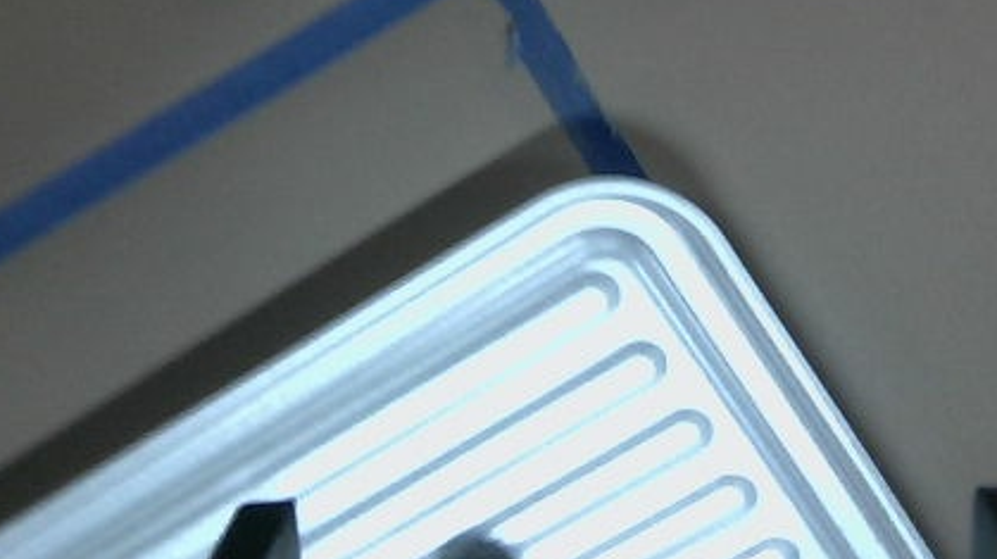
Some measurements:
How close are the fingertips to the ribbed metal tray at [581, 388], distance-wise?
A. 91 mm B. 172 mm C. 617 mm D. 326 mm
A
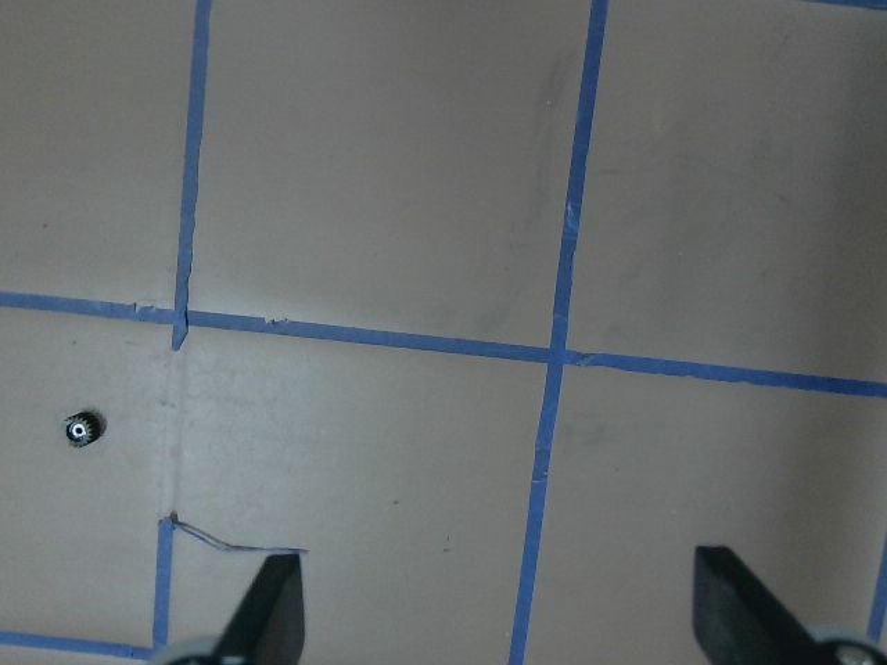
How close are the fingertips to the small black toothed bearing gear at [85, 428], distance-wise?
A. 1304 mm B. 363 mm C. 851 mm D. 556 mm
B
